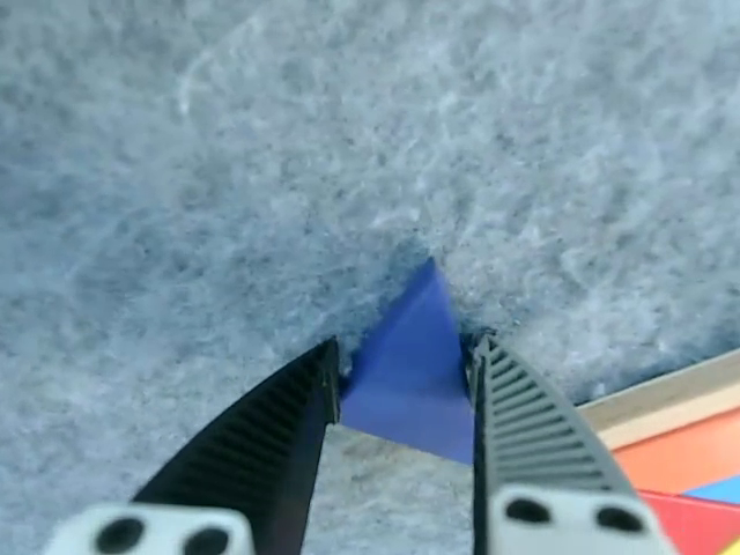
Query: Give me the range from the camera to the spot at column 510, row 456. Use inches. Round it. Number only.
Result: 3
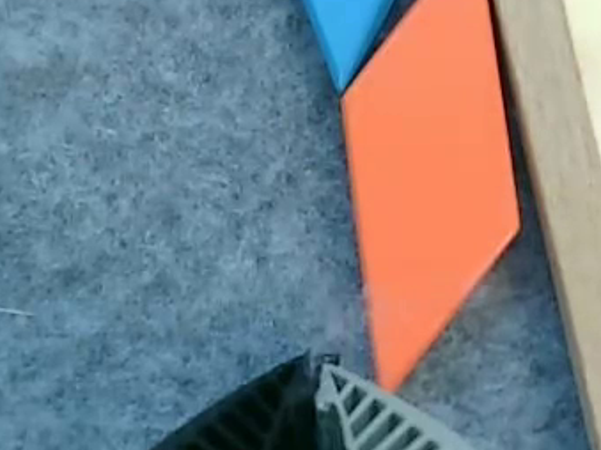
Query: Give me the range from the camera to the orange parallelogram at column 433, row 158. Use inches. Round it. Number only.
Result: 5
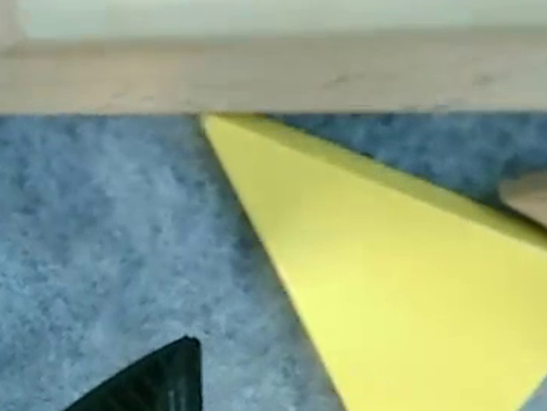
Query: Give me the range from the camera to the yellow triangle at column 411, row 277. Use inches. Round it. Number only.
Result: 4
